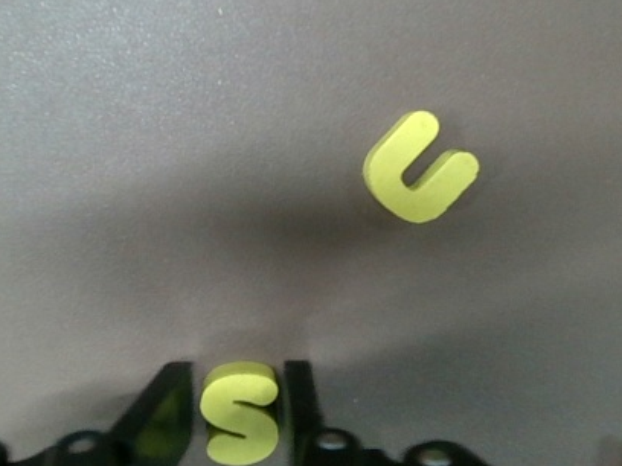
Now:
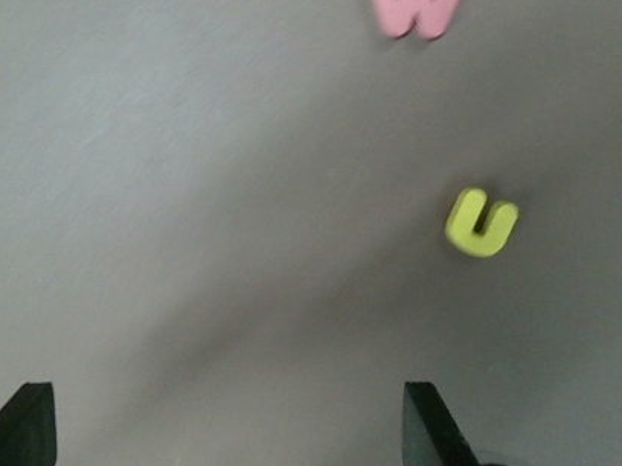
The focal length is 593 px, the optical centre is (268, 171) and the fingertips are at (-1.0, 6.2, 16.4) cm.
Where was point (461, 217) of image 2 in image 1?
[395, 143]
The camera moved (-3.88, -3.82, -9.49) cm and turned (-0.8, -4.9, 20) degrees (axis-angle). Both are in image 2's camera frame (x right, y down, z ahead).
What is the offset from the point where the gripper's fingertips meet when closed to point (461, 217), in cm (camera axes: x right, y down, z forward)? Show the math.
In image 1: (395, 143)
Lens distortion: small
Without the rotation = (395, 143) rotated by (0.8, 4.9, -20) degrees = (429, 83)
Parallax in y = 83 - 217 = -134 px
Pixels from centre = 83 - 171 = -88 px
Depth = (focal length * move down - pixels from centre * move ahead) / parallax = (593 * (-3.82) - (-88) * (-9.49)) / (-134) = (-2265.26 - 835.12) / (-134) = -3100.38 / (-134) = 23.1 cm
Right of the camera = (x - centre x) * depth / focal length = (461 - 268) * 23.1 / 593 = 7.5 cm
Down from the camera = (y - centre y) * depth / focal length = (217 - 171) * 23.1 / 593 = 1.8 cm
Offset = (right, down, depth) - fingertips = (7.5, 1.8, 23.1) - (-1.0, 6.2, 16.4) = (8.5, -4.4, 6.7) cm
Between the fingers? no
